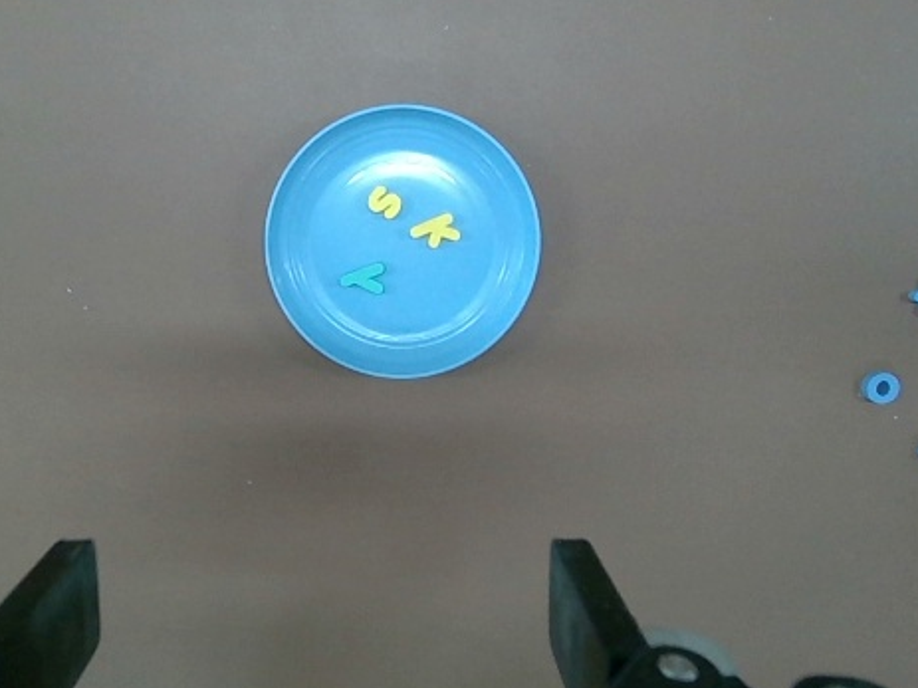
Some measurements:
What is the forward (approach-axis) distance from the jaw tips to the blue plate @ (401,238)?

411 millimetres or so.

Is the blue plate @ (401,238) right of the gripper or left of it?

That's right.

